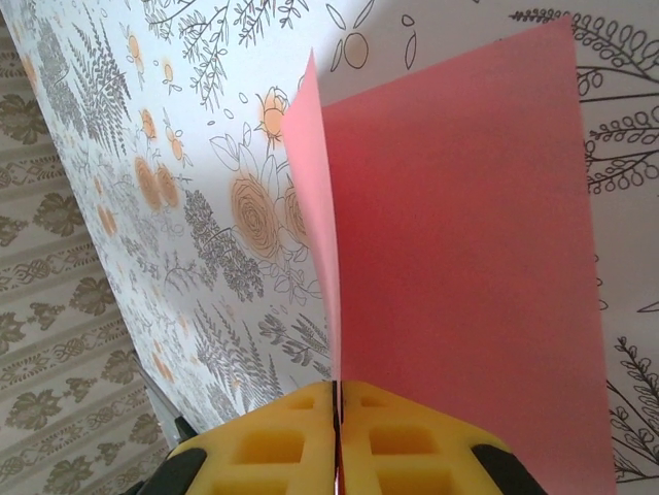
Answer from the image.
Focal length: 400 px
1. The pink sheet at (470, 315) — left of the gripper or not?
No
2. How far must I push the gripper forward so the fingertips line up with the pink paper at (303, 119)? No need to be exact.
0.06 m along the approach axis.
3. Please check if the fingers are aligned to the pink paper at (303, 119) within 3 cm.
No
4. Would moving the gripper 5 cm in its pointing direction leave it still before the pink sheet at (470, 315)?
No
